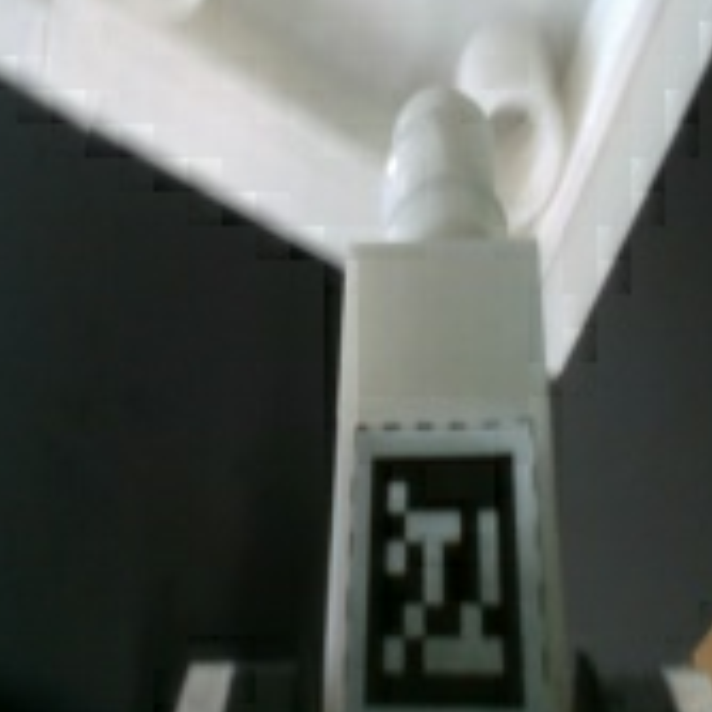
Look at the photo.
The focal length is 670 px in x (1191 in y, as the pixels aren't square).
Operator: I need to know if point (249, 283) is closer than 20 cm to the camera.
Robot: no
Operator: How far from point (70, 274) is point (219, 2), in centimeters? Just the number.
Robot: 10.3
Operator: Estimate the distance that separates point (343, 215) and point (31, 10). Report lengths in centimeters. Just the number.
Robot: 9.9
Operator: what is distance between point (232, 27) and point (249, 283)
Report lengths in centimeters. Just the number.
Robot: 7.3
Operator: Please report the distance between the lens and point (343, 215). Report lengths in centimeters. Just the number.
Robot: 23.1
